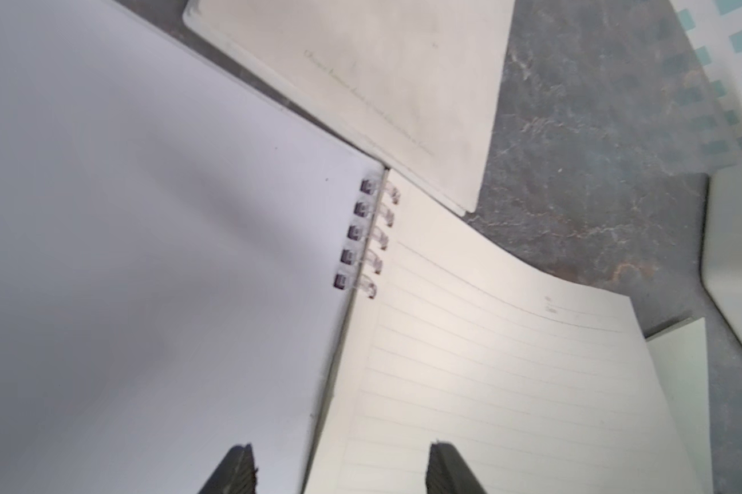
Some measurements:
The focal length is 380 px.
[request] Should the robot move its gripper left or right to get away from the labelled notebook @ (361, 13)?
[reply] left
[request] To bring the lined page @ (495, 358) to the labelled notebook, should the robot move it toward the left or the right side of the image?
[reply] left
[request] The labelled notebook stays where it is. Does the lined page need to move up or down in the image to get there?
[reply] up
